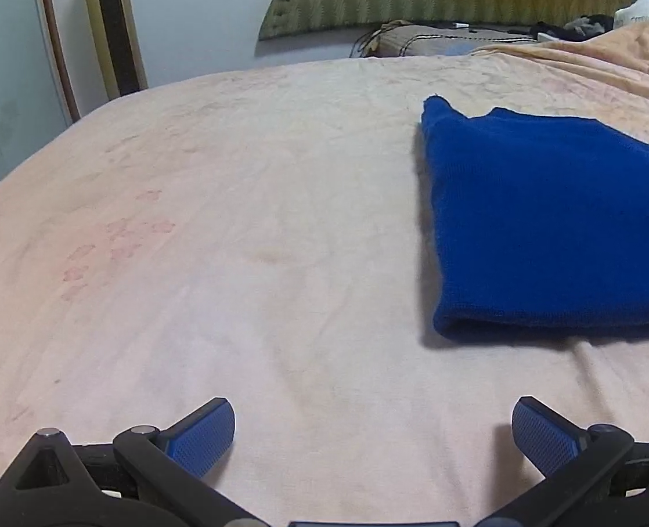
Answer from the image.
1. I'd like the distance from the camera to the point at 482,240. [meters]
Approximately 0.199m
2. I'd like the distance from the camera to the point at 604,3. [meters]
Approximately 1.269m
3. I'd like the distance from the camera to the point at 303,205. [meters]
Approximately 0.301m
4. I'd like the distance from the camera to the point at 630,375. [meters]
Approximately 0.154m
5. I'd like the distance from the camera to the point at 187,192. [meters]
Approximately 0.343m
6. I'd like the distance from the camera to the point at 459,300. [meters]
Approximately 0.173m
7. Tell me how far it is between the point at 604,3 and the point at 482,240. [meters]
Approximately 1.842m
